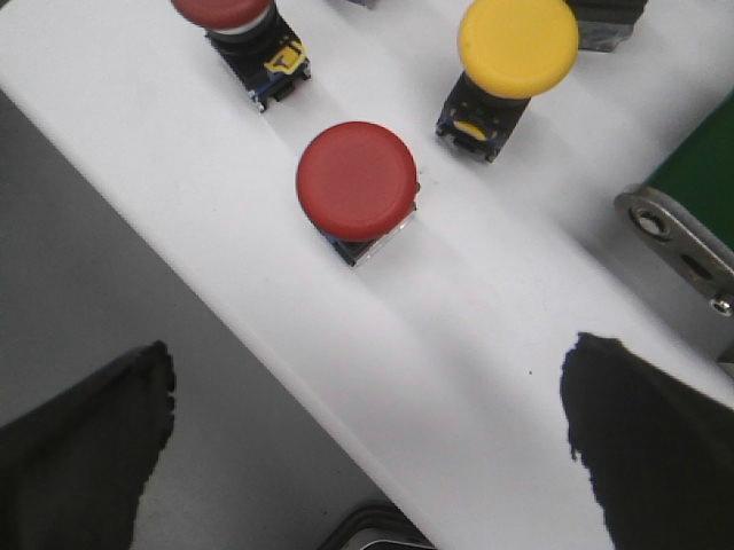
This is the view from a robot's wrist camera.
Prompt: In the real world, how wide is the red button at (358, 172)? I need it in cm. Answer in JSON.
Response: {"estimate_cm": 3.7}

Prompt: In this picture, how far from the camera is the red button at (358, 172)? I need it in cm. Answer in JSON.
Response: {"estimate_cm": 17.5}

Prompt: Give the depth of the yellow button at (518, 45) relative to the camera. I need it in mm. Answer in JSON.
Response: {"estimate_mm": 177}

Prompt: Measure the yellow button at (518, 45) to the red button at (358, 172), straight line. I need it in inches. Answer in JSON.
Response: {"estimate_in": 2.5}

